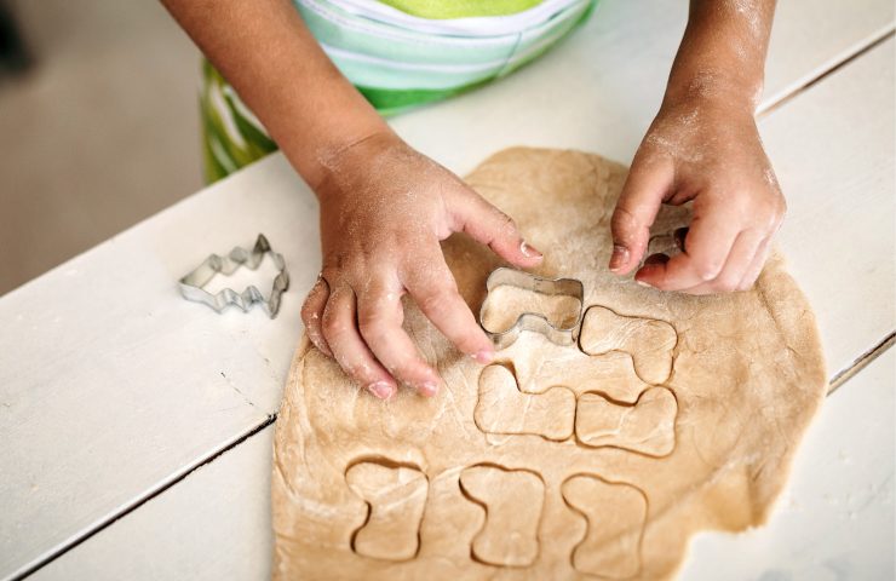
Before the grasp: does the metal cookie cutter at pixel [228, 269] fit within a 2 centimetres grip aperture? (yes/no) No
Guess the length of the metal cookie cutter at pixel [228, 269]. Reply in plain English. In real life, the metal cookie cutter at pixel [228, 269] is about 5.5 centimetres long.
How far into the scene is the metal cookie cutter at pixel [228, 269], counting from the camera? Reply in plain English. The depth of the metal cookie cutter at pixel [228, 269] is 60.0 centimetres.
